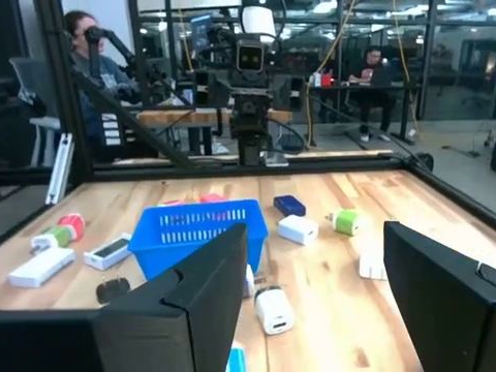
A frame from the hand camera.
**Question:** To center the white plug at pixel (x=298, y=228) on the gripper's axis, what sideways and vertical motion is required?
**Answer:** 0.1 cm left, 17.2 cm down

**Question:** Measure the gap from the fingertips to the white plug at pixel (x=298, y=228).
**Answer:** 36.9 cm

